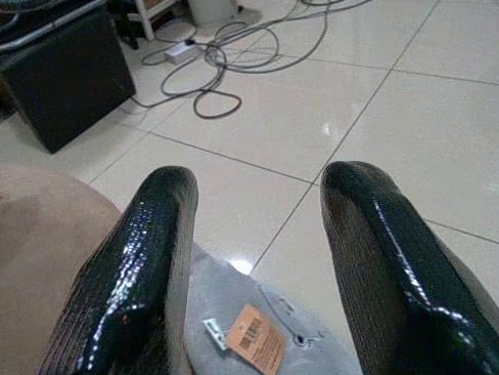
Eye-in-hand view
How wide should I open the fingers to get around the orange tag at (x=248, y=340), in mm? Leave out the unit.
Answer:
47
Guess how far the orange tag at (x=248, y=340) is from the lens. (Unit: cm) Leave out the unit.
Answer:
35.1
